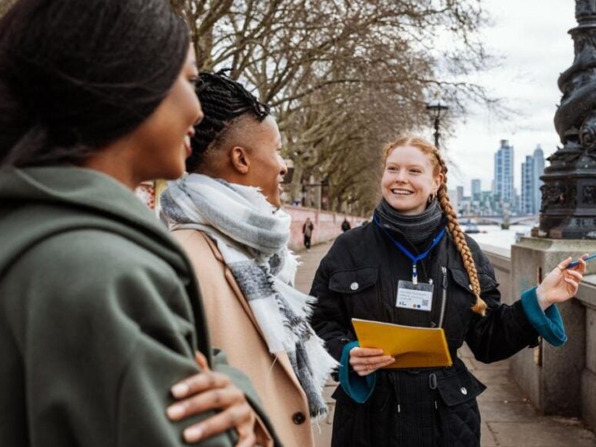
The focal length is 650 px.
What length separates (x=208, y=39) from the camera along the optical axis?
1622 cm

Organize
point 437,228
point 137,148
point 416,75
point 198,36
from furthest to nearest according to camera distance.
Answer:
point 416,75
point 198,36
point 437,228
point 137,148

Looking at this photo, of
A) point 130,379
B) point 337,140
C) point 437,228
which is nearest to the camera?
point 130,379

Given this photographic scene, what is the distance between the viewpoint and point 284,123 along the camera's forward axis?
2561cm

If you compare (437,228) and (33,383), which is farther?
(437,228)

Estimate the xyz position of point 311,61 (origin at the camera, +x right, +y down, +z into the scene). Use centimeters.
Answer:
(33, -397, 1590)

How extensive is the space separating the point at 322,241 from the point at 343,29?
1332 inches

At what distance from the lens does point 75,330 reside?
0.91m

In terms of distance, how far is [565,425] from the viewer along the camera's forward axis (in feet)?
16.4

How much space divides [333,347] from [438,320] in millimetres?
450

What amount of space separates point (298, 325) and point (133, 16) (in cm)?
111

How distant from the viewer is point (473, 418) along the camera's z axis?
2640 millimetres

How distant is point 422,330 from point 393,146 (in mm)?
1004

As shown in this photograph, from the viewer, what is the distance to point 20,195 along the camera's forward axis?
3.23 feet

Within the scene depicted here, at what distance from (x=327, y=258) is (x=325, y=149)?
116 feet

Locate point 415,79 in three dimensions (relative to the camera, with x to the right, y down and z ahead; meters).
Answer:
(2.95, -3.61, 16.29)

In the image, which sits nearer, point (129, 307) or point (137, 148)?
point (129, 307)

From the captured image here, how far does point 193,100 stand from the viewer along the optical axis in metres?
1.18

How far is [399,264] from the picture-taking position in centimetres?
279

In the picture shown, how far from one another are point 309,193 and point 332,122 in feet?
52.2

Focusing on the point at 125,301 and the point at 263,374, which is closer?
the point at 125,301

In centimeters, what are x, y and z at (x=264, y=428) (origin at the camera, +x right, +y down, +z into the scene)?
(-6, 37, 117)

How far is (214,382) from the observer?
39.8 inches
